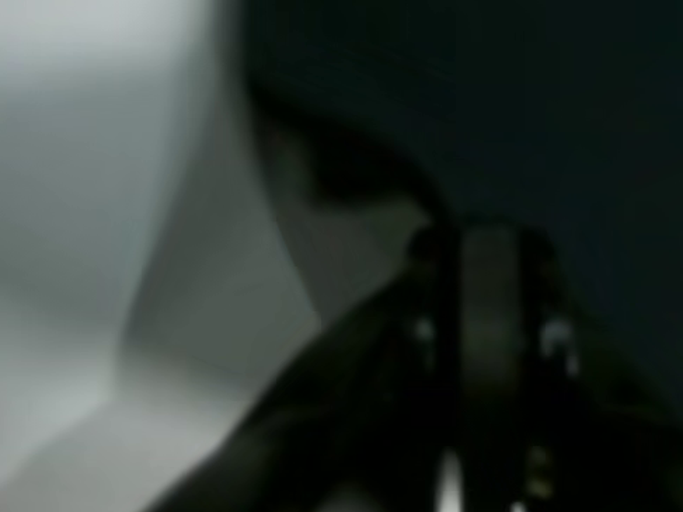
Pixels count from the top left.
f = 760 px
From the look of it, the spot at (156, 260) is 7.4 inches from the camera.
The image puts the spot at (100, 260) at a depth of 7.3 inches.
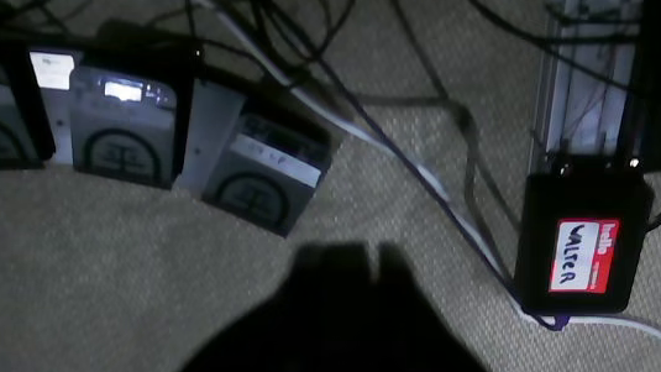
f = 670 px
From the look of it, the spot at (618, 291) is 21.5 inches from the camera.
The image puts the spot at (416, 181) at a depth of 24.8 inches.
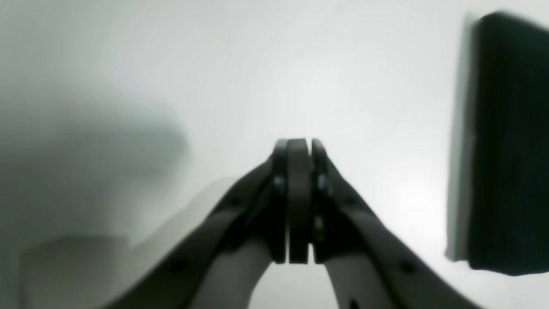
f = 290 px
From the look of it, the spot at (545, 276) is 7.2 inches from the camera.
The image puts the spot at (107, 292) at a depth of 6.3 inches.
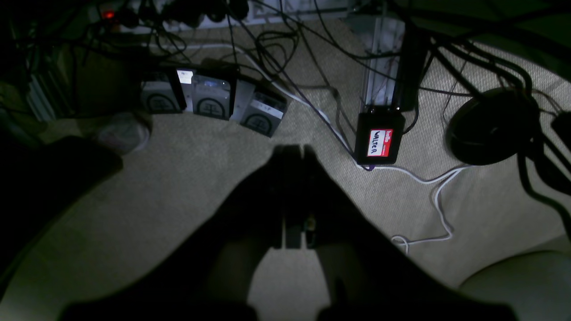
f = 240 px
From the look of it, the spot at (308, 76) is 21.7 inches from the camera.
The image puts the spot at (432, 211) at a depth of 30.8 inches.
